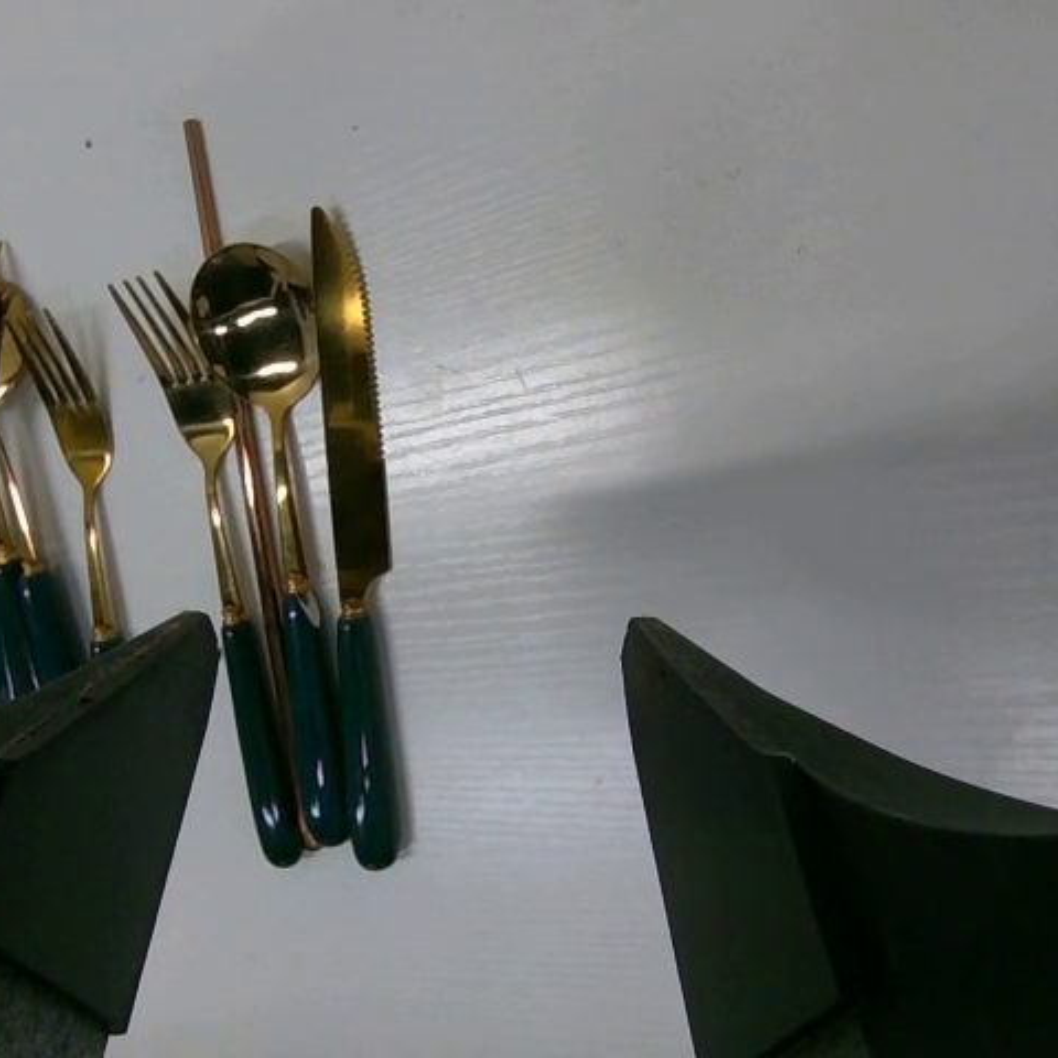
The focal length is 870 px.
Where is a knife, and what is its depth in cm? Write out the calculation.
Location: (338, 292)
Opposite edges: (340, 233), (380, 866)
Apparent span = √((380 - 340)² + (866 - 233)²) = 634 px
Physical span ≈ 18.8 cm
Distance = focal length · physical span / apparent span = 870 · 18.8 / 634 = 25.8 cm
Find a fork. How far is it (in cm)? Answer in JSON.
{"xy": [201, 402], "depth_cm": 26.6}
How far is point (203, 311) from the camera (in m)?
0.243
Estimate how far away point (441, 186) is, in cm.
22.9
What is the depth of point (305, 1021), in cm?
30.1
